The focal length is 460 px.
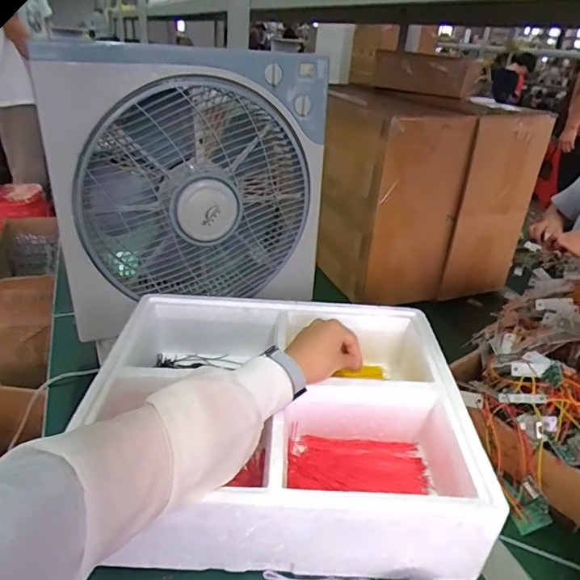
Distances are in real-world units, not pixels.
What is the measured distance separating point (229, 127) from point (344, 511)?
48.2cm

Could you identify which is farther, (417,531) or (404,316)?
(404,316)

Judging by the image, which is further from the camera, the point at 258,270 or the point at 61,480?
the point at 258,270

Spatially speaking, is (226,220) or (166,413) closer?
(166,413)

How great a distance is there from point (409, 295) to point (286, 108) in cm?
43.3

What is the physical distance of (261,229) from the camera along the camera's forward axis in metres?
0.695

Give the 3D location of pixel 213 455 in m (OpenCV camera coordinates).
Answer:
(-0.061, 0.132, 0.370)

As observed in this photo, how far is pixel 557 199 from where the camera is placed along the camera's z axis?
4.613 feet

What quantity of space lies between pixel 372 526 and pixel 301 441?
0.160 metres

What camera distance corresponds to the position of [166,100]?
1.979 feet

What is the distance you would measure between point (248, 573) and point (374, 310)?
1.162 ft

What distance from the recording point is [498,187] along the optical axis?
2.747 ft

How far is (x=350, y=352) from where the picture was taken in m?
0.570

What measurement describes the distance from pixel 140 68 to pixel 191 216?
0.203 meters

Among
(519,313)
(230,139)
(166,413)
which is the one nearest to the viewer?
(166,413)

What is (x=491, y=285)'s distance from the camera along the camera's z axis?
0.946 m

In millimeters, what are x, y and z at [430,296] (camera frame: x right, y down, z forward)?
(278, 14, 916)

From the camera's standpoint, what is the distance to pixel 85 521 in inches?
11.49

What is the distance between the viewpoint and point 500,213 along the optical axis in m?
0.869

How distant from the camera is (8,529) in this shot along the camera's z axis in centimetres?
26.3

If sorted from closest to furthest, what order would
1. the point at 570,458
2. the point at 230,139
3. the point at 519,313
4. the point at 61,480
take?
the point at 61,480 → the point at 570,458 → the point at 230,139 → the point at 519,313

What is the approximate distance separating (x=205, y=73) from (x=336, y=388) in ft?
1.470

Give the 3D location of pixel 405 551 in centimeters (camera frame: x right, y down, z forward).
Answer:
(10.2, 23.1, 41.0)
